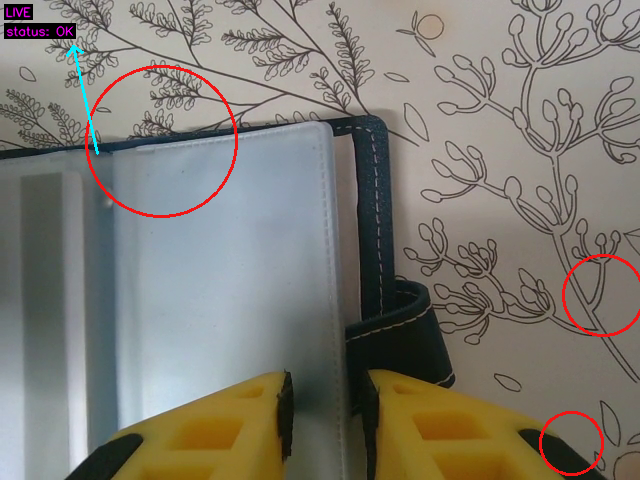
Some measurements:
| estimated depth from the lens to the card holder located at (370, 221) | 4 in. |
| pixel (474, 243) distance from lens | 4 in. |
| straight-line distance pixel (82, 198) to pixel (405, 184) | 3 in. |
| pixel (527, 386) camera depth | 4 in. |
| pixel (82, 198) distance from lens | 4 in. |
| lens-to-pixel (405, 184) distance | 4 in. |
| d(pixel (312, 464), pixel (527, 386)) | 2 in. |
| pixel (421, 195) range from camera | 4 in. |
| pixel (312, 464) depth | 4 in. |
